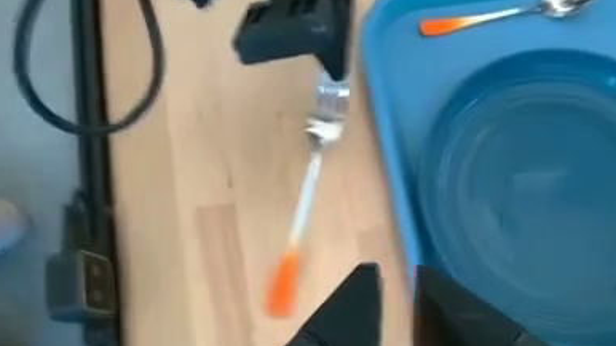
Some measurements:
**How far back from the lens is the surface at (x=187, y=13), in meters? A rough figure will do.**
0.50m.

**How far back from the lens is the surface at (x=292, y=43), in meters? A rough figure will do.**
0.30m.

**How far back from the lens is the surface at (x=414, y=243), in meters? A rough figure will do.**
0.39m.

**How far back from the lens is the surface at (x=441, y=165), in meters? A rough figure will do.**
0.42m.

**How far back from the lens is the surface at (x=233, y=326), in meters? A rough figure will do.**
0.39m.

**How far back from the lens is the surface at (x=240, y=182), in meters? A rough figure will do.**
0.44m.

